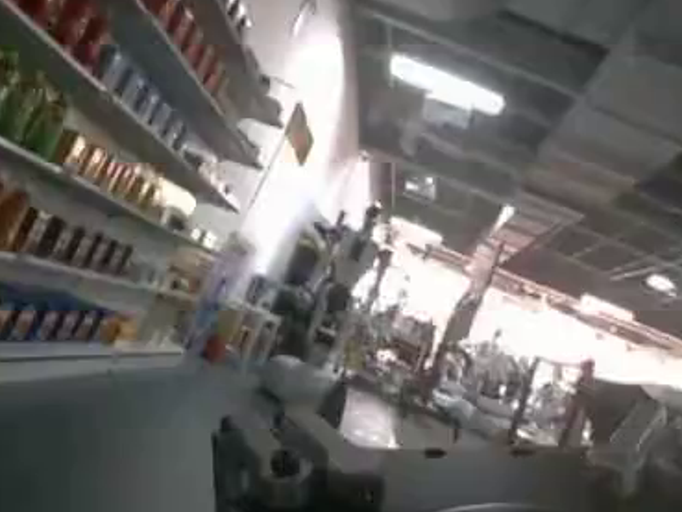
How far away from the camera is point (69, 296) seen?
310.7 cm

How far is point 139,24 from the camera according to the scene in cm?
235.6

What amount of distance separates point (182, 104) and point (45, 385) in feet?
4.96

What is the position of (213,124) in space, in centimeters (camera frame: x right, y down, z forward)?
(-68.0, -72.0, 350.0)

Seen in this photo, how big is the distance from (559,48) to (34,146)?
14.569ft

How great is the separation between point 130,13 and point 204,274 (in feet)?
8.64

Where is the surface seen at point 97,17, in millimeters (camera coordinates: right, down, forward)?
(-803, -798, 2183)

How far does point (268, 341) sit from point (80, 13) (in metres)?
4.49

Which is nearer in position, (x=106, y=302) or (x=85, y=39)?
(x=85, y=39)

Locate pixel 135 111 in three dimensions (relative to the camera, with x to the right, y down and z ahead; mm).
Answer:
(-821, -589, 2650)

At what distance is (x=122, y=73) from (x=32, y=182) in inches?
20.19

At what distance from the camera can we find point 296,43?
4.73 meters

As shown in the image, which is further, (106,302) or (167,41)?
(106,302)

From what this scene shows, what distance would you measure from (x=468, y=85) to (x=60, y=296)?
4.26 metres

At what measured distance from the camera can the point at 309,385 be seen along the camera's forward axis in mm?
5280

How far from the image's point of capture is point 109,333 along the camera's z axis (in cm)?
355.3

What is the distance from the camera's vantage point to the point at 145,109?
2.71 m

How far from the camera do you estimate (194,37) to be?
2.69 metres

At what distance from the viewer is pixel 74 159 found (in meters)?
2.46

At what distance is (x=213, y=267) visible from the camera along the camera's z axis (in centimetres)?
478.9
